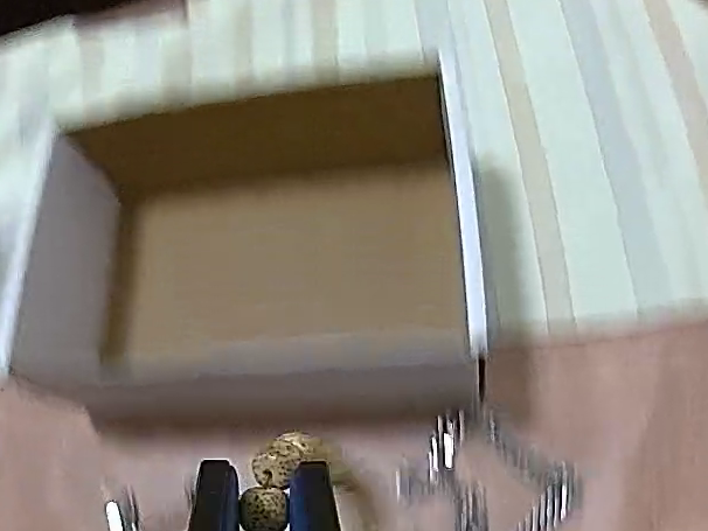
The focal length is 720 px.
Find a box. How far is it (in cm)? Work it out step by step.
Position in the image: (282, 250)
Endpoints: (222, 102), (256, 415)
Apparent size = √((256 - 222)² + (415 - 102)²) = 315 px
Real size ≈ 13.4 cm
Distance = focal length × real size / apparent size = 720 × 13.4 / 315 = 30.6 cm
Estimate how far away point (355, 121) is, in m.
0.306
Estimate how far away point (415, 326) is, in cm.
29.8
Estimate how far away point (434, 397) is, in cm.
27.8
